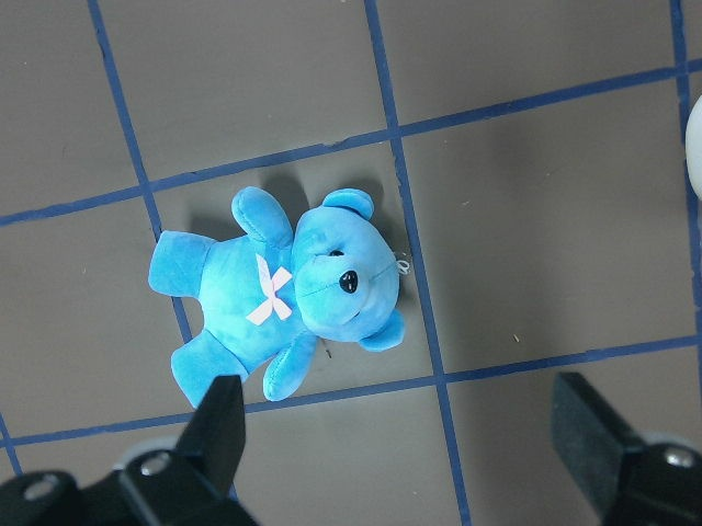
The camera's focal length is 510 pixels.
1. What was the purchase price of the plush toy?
The photo does not show what the toy cost, so its price cannot be determined.
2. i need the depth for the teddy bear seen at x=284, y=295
about 42.0 centimetres
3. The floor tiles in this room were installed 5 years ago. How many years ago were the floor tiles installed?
5 years ago
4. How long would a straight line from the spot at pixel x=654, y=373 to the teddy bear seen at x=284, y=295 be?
about 33.6 centimetres
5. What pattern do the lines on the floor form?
A grid
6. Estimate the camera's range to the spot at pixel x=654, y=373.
about 45.4 centimetres
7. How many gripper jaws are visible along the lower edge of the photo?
Two
